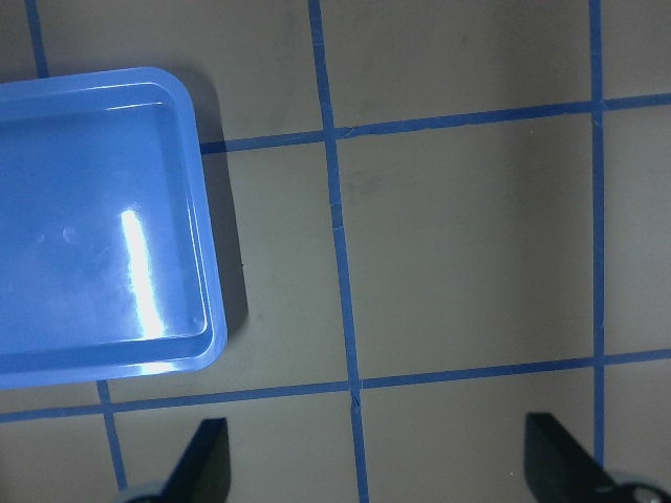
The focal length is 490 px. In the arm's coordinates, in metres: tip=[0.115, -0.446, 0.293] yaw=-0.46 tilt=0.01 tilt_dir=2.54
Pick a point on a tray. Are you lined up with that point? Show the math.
Tray: at (110, 290)
Where the gripper would land: (354, 277)
Offset right in the image ≈ -0.230 m
Offset up in the image ≈ -0.008 m
Image right, in the arm's axes = (cos(yaw), sin(yaw)) = (cos(-0.46), sin(-0.46)) = (0.896, -0.444)
Image up, in the arm's axes = (-sin(yaw), cos(yaw)) = (0.444, 0.896)
Move = offset right * image right + offset up * image up = -0.230 * (0.896, -0.444) + (-0.008) * (0.444, 0.896) = (-0.210, 0.095) m
Goal = tip + move = (0.115, -0.446) + (-0.210, 0.095) = (-0.095, -0.351) m
Length of the move = sqrt((-0.210)^2 + 0.095^2) = 0.230 m
Lined up (within 0.02 m)? 0.230 >= 0.02, so no
